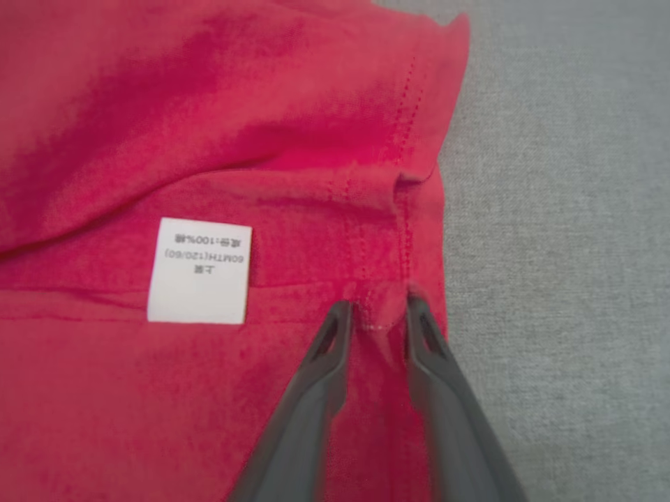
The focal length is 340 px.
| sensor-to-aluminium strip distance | not in view |
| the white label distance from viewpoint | 105 millimeters |
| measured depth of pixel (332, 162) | 112 millimeters |
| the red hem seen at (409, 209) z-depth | 109 millimeters |
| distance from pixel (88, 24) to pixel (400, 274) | 111 millimeters |
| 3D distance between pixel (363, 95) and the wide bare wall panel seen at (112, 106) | not in this picture |
